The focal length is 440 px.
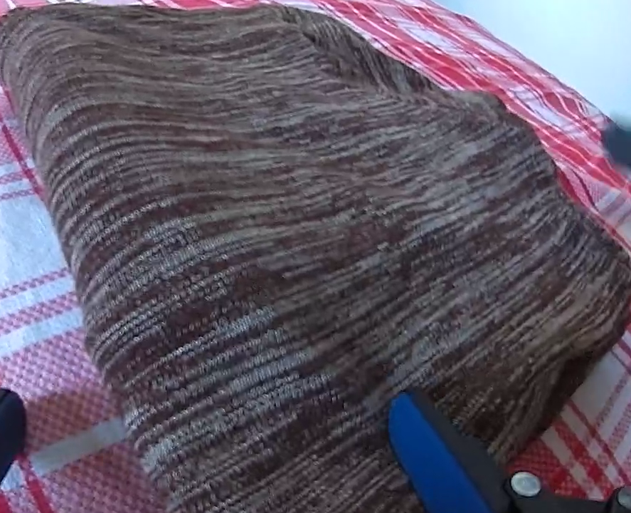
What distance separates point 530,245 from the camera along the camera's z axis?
6.54 inches

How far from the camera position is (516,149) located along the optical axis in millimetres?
193

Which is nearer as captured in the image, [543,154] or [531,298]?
[531,298]

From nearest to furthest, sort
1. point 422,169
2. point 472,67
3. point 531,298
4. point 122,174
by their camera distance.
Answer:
point 122,174
point 531,298
point 422,169
point 472,67

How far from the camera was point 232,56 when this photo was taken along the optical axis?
0.636 ft

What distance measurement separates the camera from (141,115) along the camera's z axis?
0.129 metres

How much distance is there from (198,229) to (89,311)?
0.114ft

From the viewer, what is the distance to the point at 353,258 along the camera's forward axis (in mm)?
127

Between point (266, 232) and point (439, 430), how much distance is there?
68 millimetres

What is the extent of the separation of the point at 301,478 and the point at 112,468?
0.047 m

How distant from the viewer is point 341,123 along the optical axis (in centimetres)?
17.6

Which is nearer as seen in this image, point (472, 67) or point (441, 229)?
point (441, 229)

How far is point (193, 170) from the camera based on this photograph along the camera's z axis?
0.122 m

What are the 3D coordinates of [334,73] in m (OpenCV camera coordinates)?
(0.014, -0.093, 0.211)

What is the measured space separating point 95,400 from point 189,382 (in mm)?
33

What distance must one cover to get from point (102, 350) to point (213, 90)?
0.115 metres

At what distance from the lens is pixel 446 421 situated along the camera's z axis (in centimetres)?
9.5

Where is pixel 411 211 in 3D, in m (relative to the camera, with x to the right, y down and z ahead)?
(0.034, -0.016, 0.151)

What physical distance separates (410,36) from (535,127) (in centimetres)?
17.8

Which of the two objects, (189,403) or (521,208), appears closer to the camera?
(189,403)

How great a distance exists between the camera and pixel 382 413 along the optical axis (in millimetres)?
109

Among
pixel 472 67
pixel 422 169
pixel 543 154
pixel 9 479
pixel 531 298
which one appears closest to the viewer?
pixel 9 479

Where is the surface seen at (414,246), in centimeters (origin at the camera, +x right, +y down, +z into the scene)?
(3.3, -0.3, 14.1)
